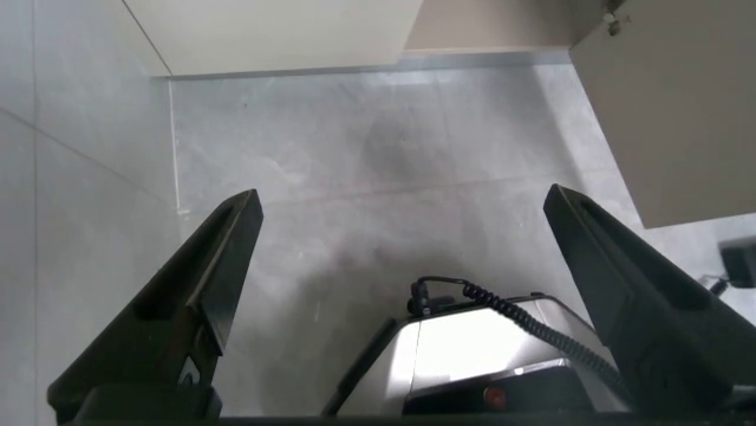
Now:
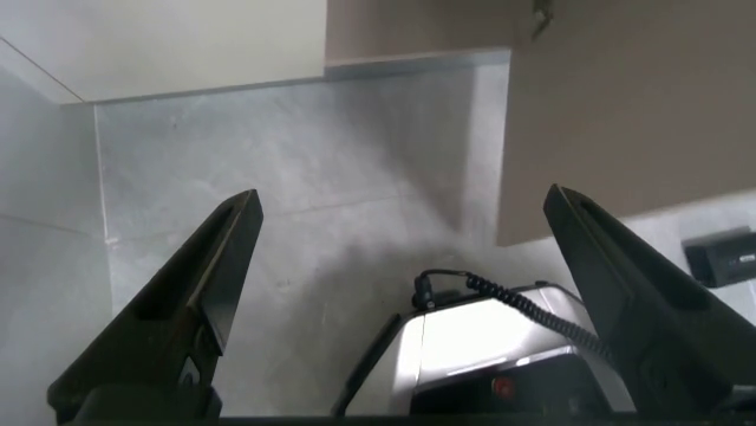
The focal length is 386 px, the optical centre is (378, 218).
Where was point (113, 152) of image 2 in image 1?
[187, 126]
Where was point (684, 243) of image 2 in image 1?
[721, 244]
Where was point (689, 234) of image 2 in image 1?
[725, 236]
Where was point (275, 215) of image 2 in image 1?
[337, 198]
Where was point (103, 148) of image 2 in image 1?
[177, 122]
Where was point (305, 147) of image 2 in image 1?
[368, 132]
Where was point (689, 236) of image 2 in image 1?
[725, 238]
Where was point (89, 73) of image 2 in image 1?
[197, 43]
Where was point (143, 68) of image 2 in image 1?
[248, 40]
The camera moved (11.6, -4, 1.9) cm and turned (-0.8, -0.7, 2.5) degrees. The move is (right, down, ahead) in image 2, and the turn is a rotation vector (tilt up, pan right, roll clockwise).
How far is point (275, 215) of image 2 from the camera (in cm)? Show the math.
Same point in image 1: (337, 198)
Lens distortion: small
Corrected for the turn = (337, 198) rotated by (0.8, 0.7, -2.5) degrees = (341, 194)
Disparity in x = 341 - 275 = 66 px
Pixels from centre = 341 - 378 = -37 px
Depth = (focal length * move right - pixels from centre * move ahead) / disparity = (386 * 11.6 - (-37) * 1.9) / 66 = (4477.6 - (-70.3)) / 66 = 4547.9 / 66 = 68.9 cm
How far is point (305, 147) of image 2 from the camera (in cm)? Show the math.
Same point in image 1: (368, 132)
Lens distortion: small
Corrected for the turn = (368, 132) rotated by (0.8, 0.7, -2.5) degrees = (369, 127)
Disparity in x = 369 - 305 = 64 px
Pixels from centre = 369 - 378 = -9 px
Depth = (focal length * move right - pixels from centre * move ahead) / disparity = (386 * 11.6 - (-9) * 1.9) / 64 = (4477.6 - (-17.1)) / 64 = 4494.7 / 64 = 70.2 cm
